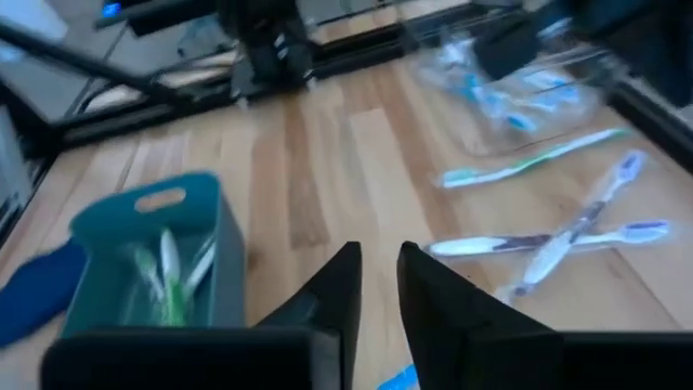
Operator: Quick one: point [292, 166] or the teal tray seen at [153, 255], which is farther out from the camera?
Robot: point [292, 166]
Operator: Estimate how far from the lens point [324, 313] is. (in cm)
Robot: 6.2 cm
Operator: Estimate how far from the lens point [29, 196] is. (in cm)
Robot: 48.4 cm
Operator: Which has the lower depth value, point [251, 299] or point [327, 278]?
Robot: point [327, 278]
Operator: camera to point [496, 30] distance pls
(in cm)
Robot: 20.7 cm
Operator: Judging from the image, how far is point [324, 313] from the teal tray seen at [153, 255] in cm?
Robot: 34.2 cm
